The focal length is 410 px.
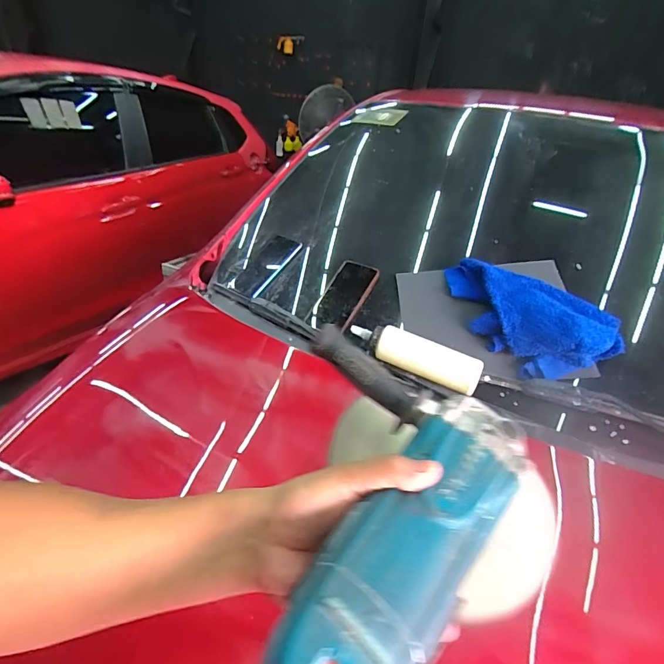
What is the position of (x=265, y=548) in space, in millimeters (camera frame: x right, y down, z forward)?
(-45, 145, 273)

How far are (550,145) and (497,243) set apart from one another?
377 millimetres

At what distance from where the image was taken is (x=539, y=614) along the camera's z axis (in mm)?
349

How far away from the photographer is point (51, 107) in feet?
7.289

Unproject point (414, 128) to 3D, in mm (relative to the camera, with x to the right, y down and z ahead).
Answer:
(229, -566, 1131)

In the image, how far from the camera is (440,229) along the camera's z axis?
100.1 cm

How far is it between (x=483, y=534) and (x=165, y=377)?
0.480 m

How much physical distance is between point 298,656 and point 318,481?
0.340 feet

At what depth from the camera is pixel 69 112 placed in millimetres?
2232

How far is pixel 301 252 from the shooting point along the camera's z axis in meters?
0.838

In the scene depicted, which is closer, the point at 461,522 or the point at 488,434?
the point at 461,522

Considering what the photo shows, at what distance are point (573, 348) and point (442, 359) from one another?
0.187m

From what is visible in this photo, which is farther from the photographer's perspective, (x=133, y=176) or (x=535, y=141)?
(x=133, y=176)

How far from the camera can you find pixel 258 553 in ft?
0.895

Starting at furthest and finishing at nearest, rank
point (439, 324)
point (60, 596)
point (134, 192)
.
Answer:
point (134, 192) → point (439, 324) → point (60, 596)

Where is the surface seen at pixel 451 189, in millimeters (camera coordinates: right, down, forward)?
(294, -350, 1002)

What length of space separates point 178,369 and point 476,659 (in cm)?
48.9

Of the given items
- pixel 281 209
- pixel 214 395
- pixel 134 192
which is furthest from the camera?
pixel 134 192

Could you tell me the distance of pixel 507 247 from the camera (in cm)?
79.3

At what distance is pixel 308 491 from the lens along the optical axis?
27.5 cm

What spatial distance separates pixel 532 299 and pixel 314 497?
1.725 ft

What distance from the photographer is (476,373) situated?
0.580 meters

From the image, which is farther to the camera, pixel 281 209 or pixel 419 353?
pixel 281 209
